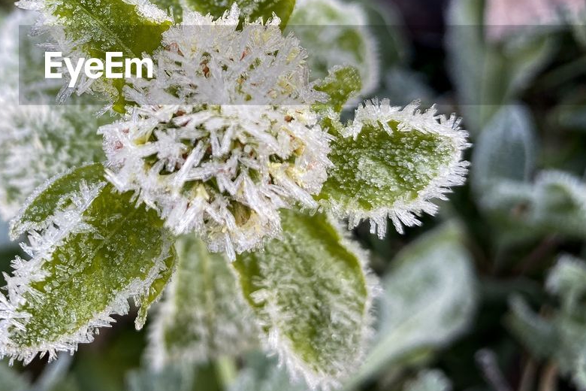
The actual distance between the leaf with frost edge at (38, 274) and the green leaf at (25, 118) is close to 31 mm.
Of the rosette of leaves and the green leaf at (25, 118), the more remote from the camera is the green leaf.
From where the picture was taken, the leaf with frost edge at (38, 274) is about 126 mm away.
